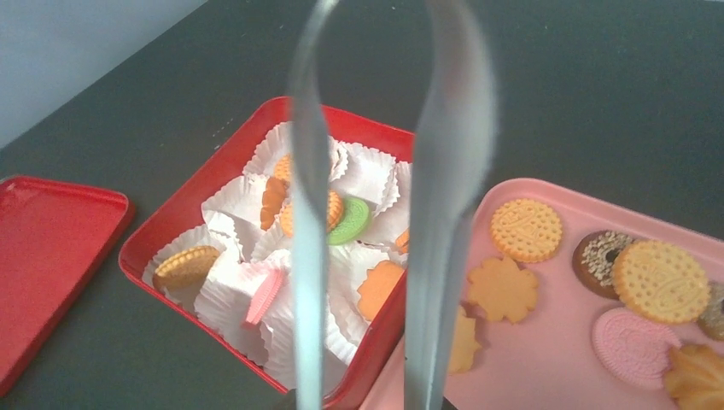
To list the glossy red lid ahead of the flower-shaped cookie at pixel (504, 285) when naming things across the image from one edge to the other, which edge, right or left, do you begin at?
left

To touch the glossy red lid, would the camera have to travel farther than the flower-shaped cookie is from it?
yes

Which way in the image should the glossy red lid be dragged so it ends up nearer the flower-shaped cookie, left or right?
right

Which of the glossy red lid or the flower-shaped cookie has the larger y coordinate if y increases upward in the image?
the glossy red lid

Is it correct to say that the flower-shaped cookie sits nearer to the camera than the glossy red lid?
yes

